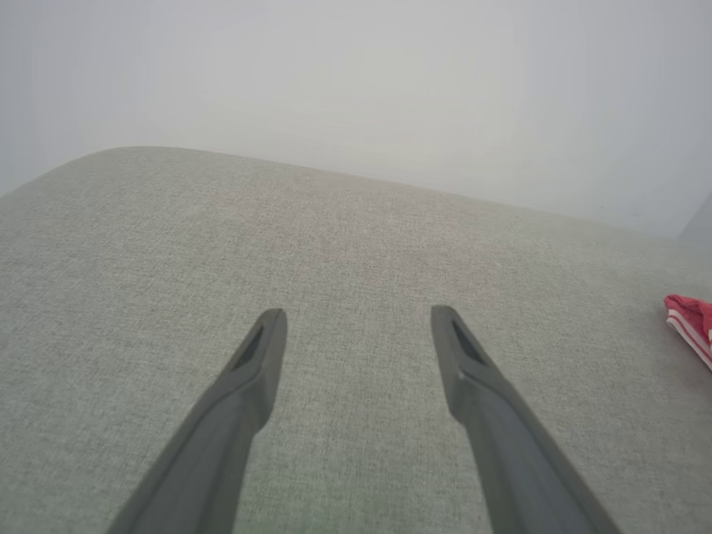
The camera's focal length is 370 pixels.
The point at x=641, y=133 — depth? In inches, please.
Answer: 22.0 inches, roughly.
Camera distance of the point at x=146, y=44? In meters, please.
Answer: About 0.524 meters.
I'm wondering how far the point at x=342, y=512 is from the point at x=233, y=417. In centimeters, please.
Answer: Somewhere around 11.6 centimeters.
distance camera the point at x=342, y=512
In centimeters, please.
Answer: The camera is 15.5 centimeters from the point at x=342, y=512.
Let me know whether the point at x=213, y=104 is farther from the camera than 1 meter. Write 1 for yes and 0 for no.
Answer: 0
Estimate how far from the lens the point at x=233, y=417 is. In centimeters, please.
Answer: 7.0 centimeters or so.
